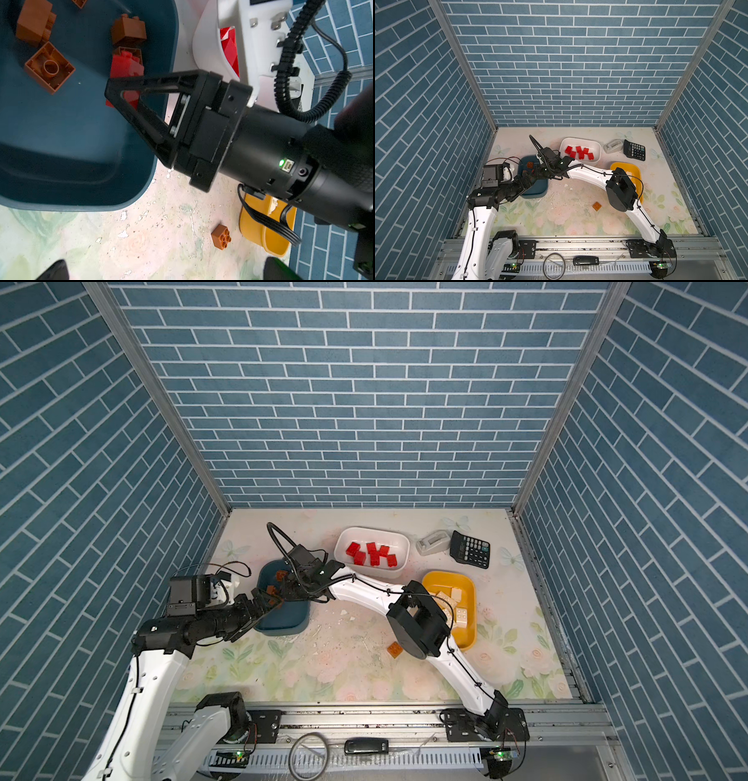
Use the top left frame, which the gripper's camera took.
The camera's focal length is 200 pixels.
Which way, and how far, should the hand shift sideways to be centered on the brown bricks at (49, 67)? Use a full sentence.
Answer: The side-to-side move that centers the gripper on the brown bricks at (49, 67) is 0.113 m to the left.
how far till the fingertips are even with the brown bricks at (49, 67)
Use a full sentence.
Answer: Ignoring sideways offset, the brown bricks at (49, 67) is ahead of the fingertips along the approach axis by 0.154 m.
